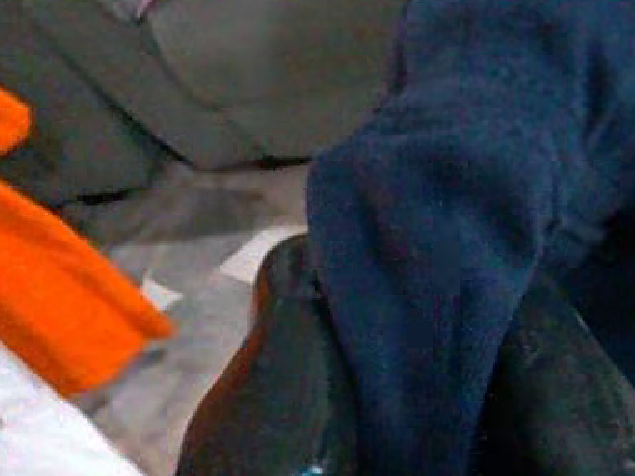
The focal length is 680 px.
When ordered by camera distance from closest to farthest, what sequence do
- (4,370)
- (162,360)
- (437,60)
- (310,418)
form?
(310,418)
(437,60)
(4,370)
(162,360)

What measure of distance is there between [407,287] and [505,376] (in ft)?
0.041

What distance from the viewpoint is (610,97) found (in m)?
0.094

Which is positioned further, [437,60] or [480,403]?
[437,60]

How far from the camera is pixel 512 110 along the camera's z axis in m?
0.077

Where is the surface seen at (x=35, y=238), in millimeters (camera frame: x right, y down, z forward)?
(-360, 2, 891)

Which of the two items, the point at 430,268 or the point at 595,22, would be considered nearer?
the point at 430,268

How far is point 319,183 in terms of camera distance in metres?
0.075

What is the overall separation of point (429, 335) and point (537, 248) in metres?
0.014

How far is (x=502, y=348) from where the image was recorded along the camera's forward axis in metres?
0.065

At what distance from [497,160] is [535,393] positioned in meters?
0.023

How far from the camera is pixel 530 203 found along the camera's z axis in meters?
0.066

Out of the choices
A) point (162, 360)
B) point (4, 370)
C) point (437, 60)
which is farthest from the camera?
point (162, 360)

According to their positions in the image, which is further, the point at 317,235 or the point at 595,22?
the point at 595,22

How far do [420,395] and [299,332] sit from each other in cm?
1.3

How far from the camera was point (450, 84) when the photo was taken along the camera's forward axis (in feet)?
0.263

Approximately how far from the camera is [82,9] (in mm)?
943

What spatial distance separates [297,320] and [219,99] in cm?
100.5

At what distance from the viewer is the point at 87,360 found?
0.997 m

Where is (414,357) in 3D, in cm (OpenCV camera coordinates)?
(0.9, 1.1, 6.2)

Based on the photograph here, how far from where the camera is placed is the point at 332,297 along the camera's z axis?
0.066 meters

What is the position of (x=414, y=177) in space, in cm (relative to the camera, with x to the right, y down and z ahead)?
(1.0, -0.6, 6.8)

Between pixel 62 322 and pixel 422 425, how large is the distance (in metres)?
0.967
